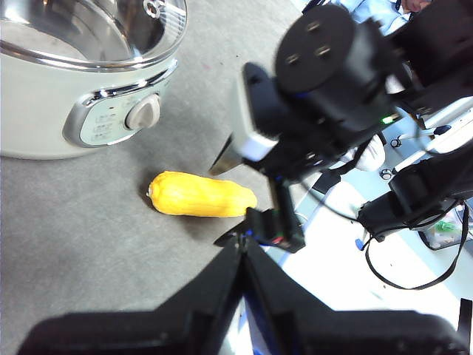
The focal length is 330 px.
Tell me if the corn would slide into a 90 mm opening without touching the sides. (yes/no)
Yes.
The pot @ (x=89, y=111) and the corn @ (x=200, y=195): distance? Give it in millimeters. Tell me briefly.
140 mm
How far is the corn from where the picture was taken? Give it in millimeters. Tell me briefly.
354 mm, roughly.
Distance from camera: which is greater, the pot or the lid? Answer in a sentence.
The lid, it's more distant.
